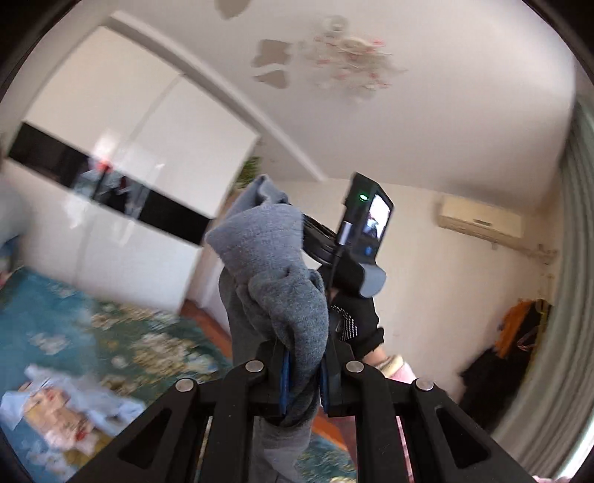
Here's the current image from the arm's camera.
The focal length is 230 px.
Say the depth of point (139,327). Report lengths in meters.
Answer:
Point (139,327) sits about 1.11 meters away.
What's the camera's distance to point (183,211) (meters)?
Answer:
1.75 meters, roughly.
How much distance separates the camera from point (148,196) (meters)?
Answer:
It's about 1.48 meters away.
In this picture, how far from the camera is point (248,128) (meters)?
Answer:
Maybe 1.96 meters.
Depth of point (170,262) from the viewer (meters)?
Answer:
Maybe 1.74 meters.
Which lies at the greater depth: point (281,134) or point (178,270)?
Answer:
Looks like point (281,134).
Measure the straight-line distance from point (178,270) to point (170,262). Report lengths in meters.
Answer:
approx 0.12 meters
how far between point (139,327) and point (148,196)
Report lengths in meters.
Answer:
I'd say 1.01 meters.
